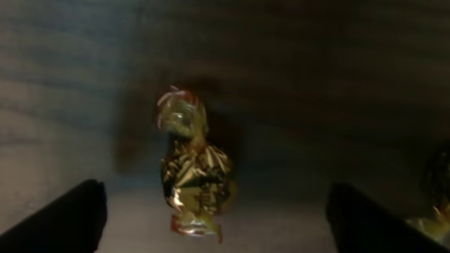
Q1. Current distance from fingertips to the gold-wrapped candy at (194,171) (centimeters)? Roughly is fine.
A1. 1 cm.

